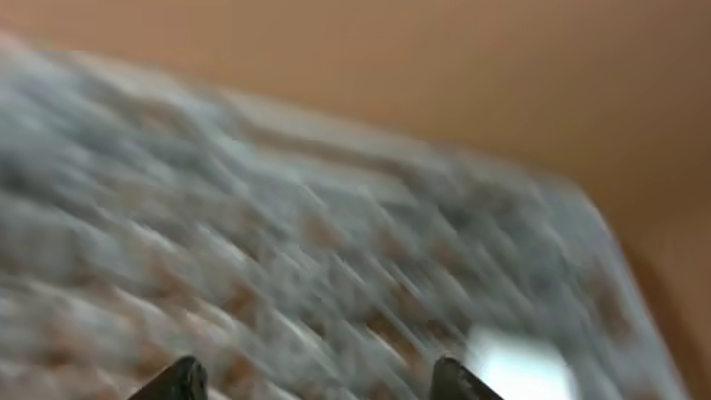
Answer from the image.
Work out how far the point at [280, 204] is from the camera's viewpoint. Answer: Somewhere near 15.5in.
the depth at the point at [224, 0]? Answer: 11.0in.
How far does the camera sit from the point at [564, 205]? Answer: Roughly 17.0in.
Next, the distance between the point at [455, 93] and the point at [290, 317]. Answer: Roughly 8.3in in a straight line.
